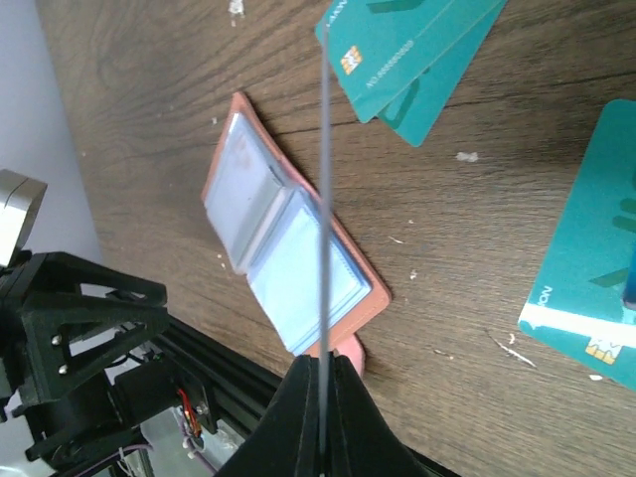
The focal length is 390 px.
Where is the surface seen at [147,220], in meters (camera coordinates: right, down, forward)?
(-0.190, -0.021, 0.434)

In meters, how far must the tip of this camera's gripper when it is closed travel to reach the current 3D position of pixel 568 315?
0.097

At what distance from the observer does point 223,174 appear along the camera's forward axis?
266 millimetres

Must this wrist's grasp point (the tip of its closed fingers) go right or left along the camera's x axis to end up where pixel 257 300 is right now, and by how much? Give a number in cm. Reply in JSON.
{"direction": "left", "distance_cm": 4.3}

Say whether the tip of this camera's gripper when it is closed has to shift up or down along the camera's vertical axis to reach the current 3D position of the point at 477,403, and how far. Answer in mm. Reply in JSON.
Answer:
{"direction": "down", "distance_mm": 40}

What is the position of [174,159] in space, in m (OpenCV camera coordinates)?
(-0.126, -0.070, 0.342)

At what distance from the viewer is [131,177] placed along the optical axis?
43.7cm

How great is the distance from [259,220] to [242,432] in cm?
24.7

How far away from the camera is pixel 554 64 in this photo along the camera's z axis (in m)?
0.120

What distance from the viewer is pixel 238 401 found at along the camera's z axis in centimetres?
37.7

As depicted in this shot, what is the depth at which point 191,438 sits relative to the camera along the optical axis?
19.46 inches

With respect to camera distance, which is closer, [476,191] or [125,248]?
[476,191]

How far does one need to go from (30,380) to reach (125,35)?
0.299m

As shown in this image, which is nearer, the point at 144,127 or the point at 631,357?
the point at 631,357

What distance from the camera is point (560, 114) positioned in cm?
12.2

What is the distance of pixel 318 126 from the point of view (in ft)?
0.664

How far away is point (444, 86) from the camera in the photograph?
0.147m

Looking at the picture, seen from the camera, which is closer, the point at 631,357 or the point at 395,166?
the point at 631,357

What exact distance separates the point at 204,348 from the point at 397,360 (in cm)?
26.7

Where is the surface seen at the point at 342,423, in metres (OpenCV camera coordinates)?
(0.004, 0.030, 0.063)

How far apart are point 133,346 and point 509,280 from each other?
0.226 m

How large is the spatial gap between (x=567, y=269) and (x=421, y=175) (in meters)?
0.065

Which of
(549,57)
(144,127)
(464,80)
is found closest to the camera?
(549,57)

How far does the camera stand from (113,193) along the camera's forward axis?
506 millimetres

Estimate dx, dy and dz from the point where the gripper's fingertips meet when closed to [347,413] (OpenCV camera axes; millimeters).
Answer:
(4, -5, -30)

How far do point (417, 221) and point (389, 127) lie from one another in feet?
0.142

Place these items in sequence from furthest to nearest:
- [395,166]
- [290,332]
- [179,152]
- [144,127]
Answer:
[144,127], [179,152], [290,332], [395,166]
